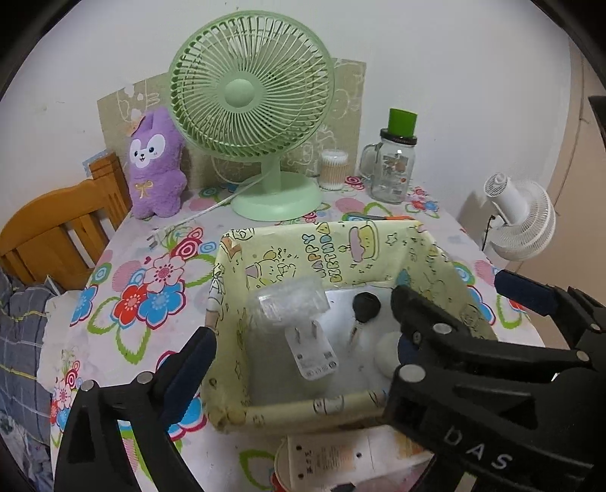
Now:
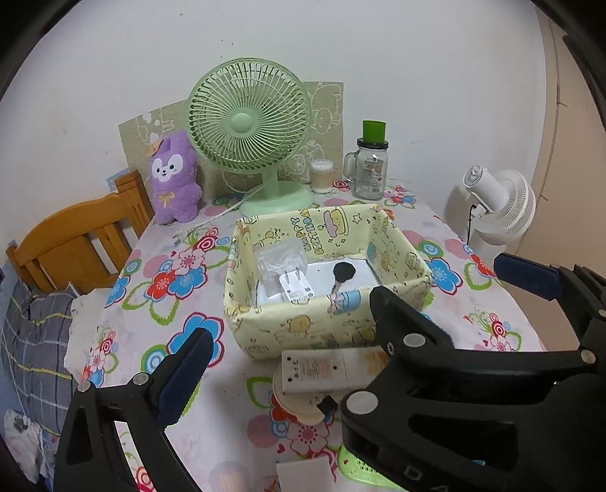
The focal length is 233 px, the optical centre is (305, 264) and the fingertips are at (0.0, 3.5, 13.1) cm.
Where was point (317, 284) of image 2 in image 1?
[333, 325]
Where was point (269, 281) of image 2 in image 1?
[269, 334]
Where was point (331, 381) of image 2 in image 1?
[354, 473]
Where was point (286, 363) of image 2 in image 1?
[294, 452]
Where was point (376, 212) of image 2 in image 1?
[418, 234]
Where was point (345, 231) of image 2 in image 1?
[374, 255]
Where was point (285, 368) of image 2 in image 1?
[294, 458]
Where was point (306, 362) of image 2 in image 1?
[321, 452]
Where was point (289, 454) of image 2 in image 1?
out of view
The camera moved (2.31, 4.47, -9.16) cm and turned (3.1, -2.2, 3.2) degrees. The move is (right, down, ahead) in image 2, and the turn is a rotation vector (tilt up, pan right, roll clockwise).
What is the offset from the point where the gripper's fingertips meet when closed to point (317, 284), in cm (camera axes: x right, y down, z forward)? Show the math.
In image 1: (333, 325)
Lens distortion: small
Without the rotation = (333, 325) rotated by (-3.1, 2.2, -3.2) degrees = (346, 337)
Disparity in y = 337 - 284 = 53 px
Pixels from centre = 337 - 264 = 73 px
Depth = (focal length * move down - pixels from centre * move ahead) / disparity = (233 * 4.47 - 73 * (-9.16)) / 53 = (1041.51 - (-668.68)) / 53 = 1710.19 / 53 = 32.3 cm
Right of the camera ≈ 1.8 cm
Down from the camera ≈ 2.7 cm
Offset = (right, down, depth) - fingertips = (1.8, 2.7, 32.3) - (0.0, 3.5, 13.1) = (1.8, -0.8, 19.2) cm
Would closing now pinch that exact spot? no
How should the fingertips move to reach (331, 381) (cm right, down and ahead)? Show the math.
In image 1: (354, 473)
Lens distortion: too large to triangulate
Depth by eye ≈ 19.7 cm
Right of the camera ≈ 2.4 cm
Down from the camera ≈ 10.9 cm
Offset = (right, down, depth) - fingertips = (2.4, 10.9, 19.7) - (0.0, 3.5, 13.1) = (2.4, 7.4, 6.6) cm
Would closing now pinch that exact spot? no
